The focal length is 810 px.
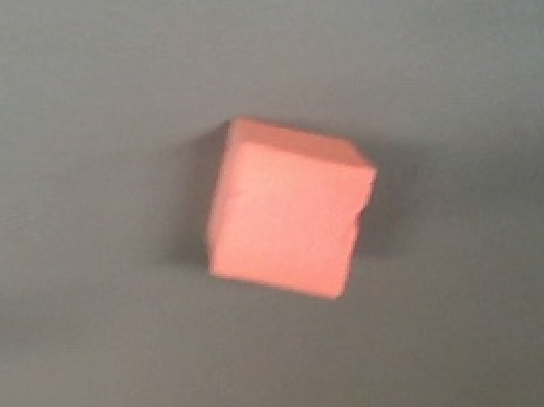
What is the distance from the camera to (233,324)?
1.412 ft

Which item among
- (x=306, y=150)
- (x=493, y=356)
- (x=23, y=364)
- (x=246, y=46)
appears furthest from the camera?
(x=493, y=356)

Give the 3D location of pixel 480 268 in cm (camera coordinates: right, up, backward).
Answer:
(11.0, -3.5, -43.6)

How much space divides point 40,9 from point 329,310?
212 mm

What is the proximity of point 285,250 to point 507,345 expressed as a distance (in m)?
0.164

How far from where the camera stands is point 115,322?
0.423 m

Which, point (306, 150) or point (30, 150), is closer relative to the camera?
point (306, 150)

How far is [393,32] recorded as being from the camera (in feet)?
1.302

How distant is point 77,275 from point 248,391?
11.4 cm

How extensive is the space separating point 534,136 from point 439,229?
6.6 cm

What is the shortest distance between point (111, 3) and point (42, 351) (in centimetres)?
18.6

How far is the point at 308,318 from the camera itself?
0.434 m

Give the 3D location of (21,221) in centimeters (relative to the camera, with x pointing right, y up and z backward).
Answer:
(-12.8, -0.9, -40.2)

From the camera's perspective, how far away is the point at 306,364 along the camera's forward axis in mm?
441

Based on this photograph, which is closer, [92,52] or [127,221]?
[92,52]

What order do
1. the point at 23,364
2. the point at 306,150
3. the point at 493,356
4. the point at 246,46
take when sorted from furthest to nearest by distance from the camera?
the point at 493,356, the point at 23,364, the point at 246,46, the point at 306,150

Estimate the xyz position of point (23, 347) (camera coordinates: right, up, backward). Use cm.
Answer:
(-13.4, -7.8, -42.1)

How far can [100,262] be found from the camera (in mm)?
413

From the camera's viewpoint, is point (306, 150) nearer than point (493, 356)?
Yes

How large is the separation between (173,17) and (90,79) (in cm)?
5.0

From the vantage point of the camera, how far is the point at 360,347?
442mm

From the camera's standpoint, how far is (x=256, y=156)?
346mm

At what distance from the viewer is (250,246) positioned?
0.356 m
